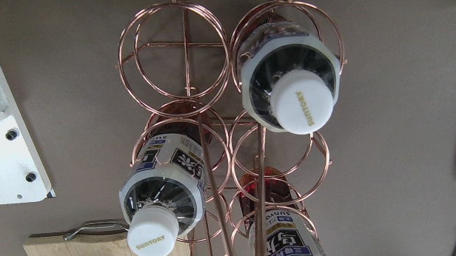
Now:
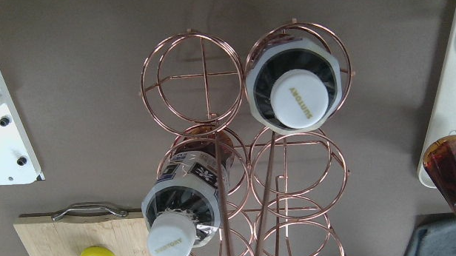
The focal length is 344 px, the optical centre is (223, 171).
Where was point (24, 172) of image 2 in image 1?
[33, 189]
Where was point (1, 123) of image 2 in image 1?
[8, 136]
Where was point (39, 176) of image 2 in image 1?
[49, 193]
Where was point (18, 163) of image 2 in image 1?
[27, 179]
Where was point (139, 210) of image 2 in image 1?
hidden
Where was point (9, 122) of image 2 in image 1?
[17, 135]
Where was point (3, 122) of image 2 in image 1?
[10, 136]
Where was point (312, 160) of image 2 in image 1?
[344, 167]
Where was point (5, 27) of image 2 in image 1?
[11, 34]
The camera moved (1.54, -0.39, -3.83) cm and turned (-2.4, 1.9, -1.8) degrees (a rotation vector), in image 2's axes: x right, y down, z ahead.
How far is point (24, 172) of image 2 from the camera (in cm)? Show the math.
In image 1: (33, 189)
Lens distortion: small
Without the rotation = (33, 189) rotated by (2.4, -1.9, 1.8) degrees = (18, 169)
Shift in x = 18 - 24 = -6 px, too small to triangulate
Depth ≈ 46.3 cm
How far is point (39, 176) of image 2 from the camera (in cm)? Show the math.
In image 1: (49, 193)
Lens distortion: small
Without the rotation = (49, 193) rotated by (2.4, -1.9, 1.8) degrees = (34, 173)
Shift in x = 34 - 39 = -5 px, too small to triangulate
Depth ≈ 48.3 cm
